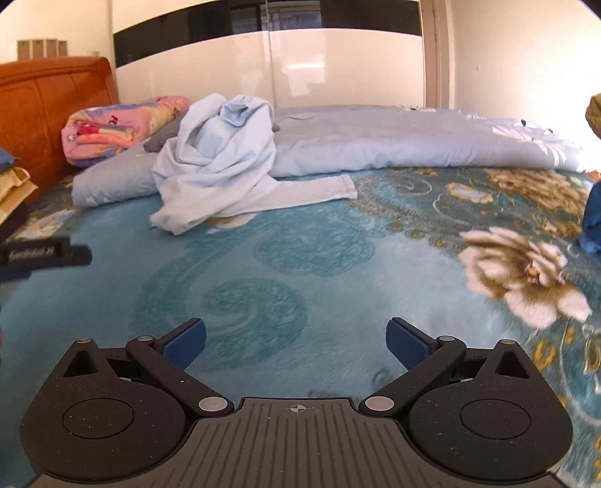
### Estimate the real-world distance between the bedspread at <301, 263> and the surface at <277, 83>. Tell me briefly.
From the bedspread at <301, 263> to the surface at <277, 83> it is 1.661 metres.

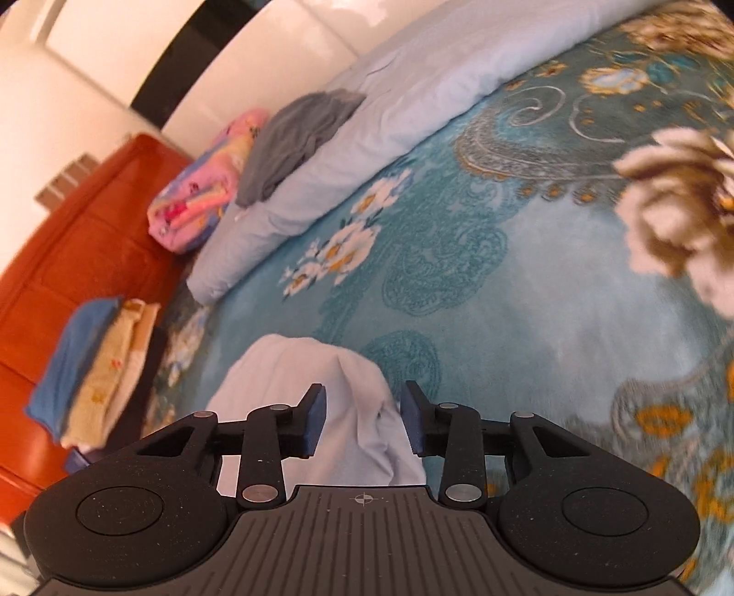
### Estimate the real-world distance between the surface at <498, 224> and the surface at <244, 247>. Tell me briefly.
From the surface at <498, 224> to the surface at <244, 247> it is 0.416 metres.

